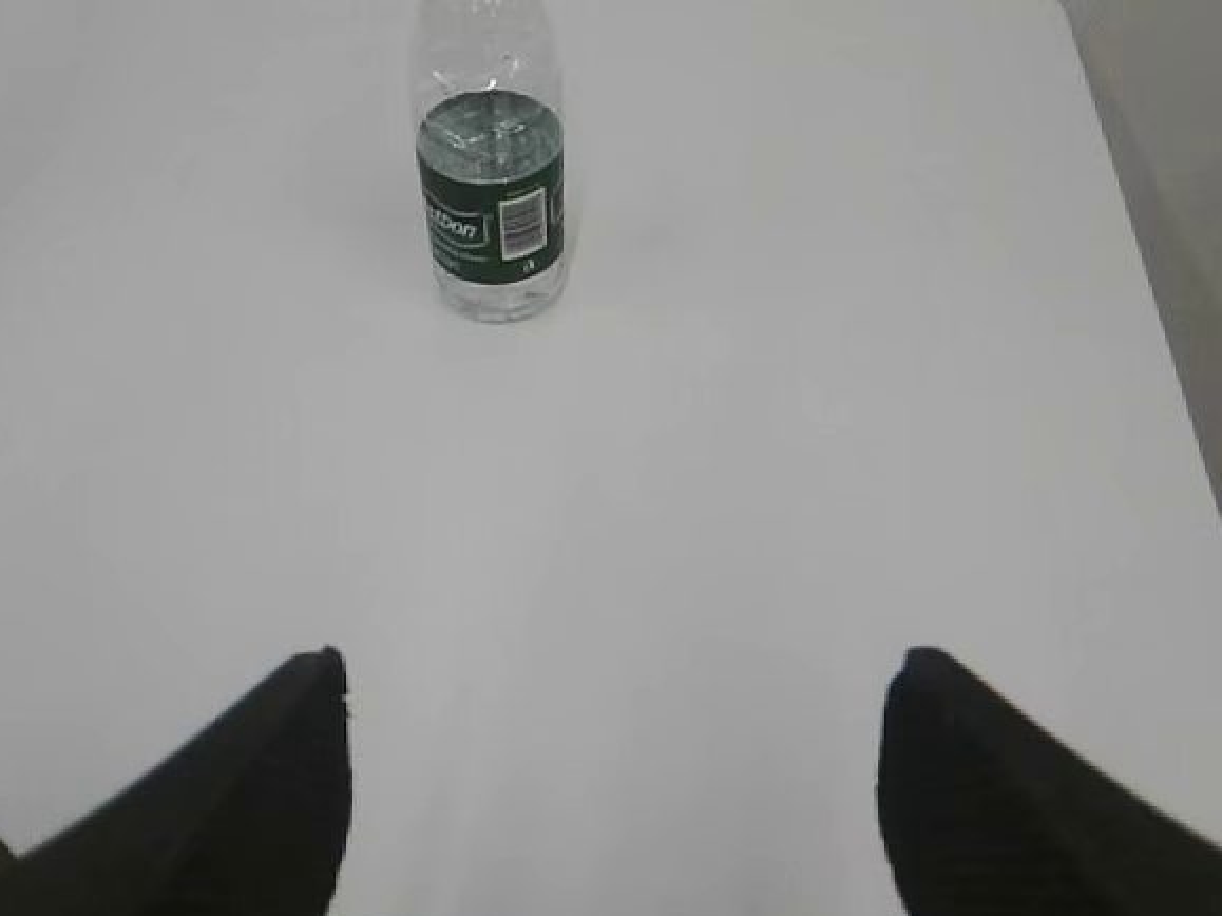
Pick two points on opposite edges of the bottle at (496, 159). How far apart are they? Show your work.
Physical size ≈ 5.7 cm
Endpoints: (419, 163), (563, 157)
Size in the image = √((563 - 419)² + (163 - 157)²) = 144 px
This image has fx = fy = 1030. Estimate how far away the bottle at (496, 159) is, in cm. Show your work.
Depth = focal length · physical size / size in the image = 1030 · 5.7 / 144 = 40.8 cm
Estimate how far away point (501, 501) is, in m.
0.415
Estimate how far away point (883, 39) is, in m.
0.624
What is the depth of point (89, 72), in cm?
56.7
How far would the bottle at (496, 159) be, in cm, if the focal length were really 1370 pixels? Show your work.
Depth = focal length · physical size / size in the image = 1370 · 5.7 / 144 = 54.2 cm
